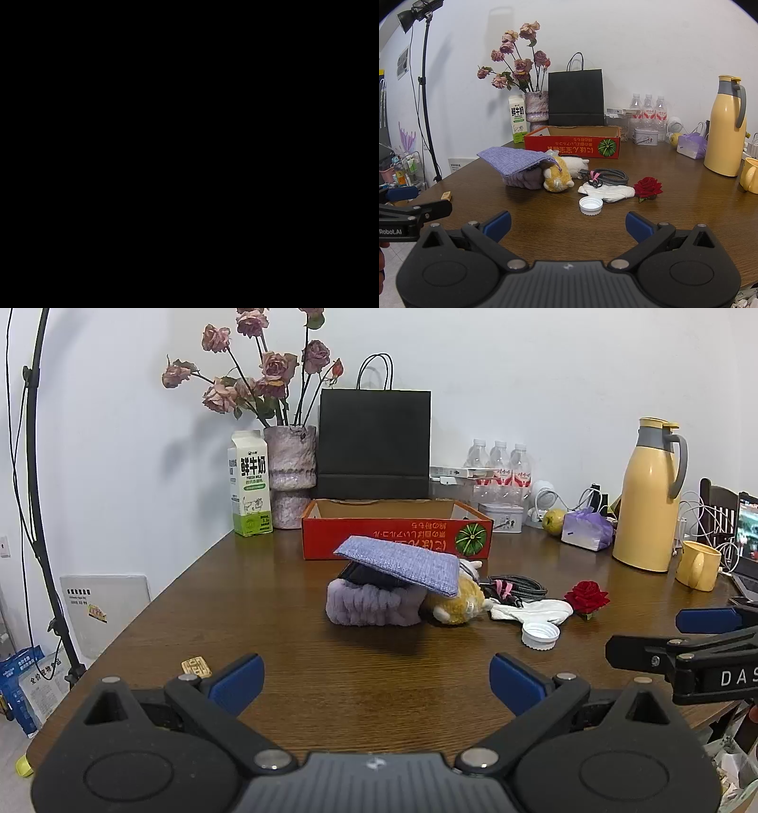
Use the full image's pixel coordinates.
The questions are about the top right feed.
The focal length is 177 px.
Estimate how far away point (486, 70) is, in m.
0.699
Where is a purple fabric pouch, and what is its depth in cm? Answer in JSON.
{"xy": [514, 160], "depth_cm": 29.0}
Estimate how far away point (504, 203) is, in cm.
33.6
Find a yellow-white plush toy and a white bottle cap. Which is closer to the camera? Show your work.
Yellow-white plush toy: pixel (557, 177), depth ≈ 34.4 cm
White bottle cap: pixel (590, 206), depth ≈ 29.3 cm
Depths: 29.3 < 34.4
Answer: white bottle cap
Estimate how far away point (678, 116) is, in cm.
73.5
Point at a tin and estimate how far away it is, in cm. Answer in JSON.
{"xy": [645, 137], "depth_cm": 69.7}
